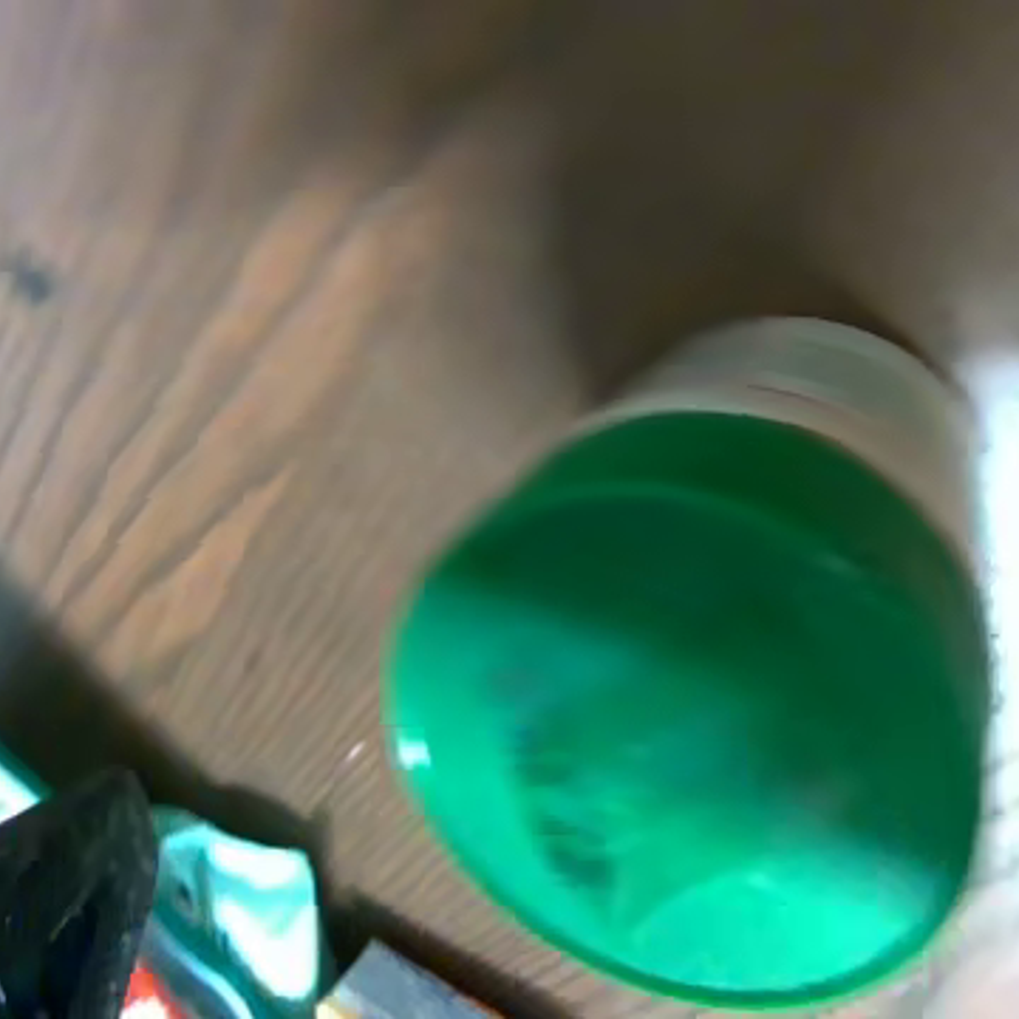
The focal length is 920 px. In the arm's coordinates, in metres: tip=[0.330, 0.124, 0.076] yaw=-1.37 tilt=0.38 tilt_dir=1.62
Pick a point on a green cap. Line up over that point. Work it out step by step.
Green cap: at (689, 706)
Where the gripper would land: (595, 842)
Error right in the image ≈ 0.010 m
Error up in the image ≈ 0.019 m
Image right, in the arm's axes = (cos(yaw), sin(yaw)) = (cos(-1.37), sin(-1.37)) = (0.199, -0.980)
Image up, in the arm's axes = (-sin(yaw), cos(yaw)) = (0.980, 0.199)
Move = error right × image right + error up × image up = 0.010 × (0.199, -0.980) + 0.019 × (0.980, 0.199) = (0.021, -0.006) m
Goal = tip + move = (0.330, 0.124) + (0.021, -0.006) = (0.351, 0.118) m
Length of the move = √(0.021² + (-0.006)²) = 0.022 m
Lined up already (within 0.02 m)? 0.022 ≥ 0.02, so no
